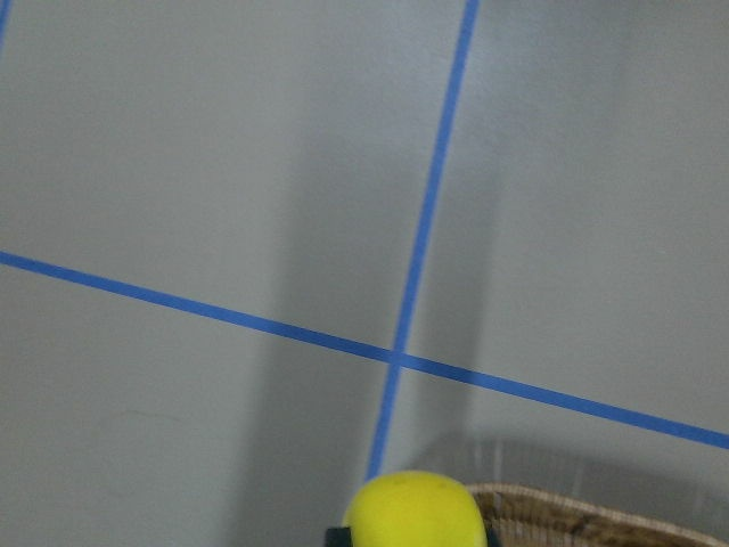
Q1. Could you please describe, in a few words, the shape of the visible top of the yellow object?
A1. Rounded, like a dome

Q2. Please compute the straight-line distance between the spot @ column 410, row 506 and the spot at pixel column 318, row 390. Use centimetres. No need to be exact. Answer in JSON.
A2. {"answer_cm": 28}

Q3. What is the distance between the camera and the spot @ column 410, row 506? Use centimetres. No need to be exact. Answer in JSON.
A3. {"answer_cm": 15}

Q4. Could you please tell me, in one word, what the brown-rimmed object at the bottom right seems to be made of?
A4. Wicker

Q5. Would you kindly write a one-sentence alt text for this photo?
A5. A bright yellow object and part of a brown-rimmed item sit at the bottom edge of a pale grey surface crossed by blue lines.

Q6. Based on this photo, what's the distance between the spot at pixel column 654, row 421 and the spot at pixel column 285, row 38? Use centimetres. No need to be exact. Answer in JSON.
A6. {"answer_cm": 43}

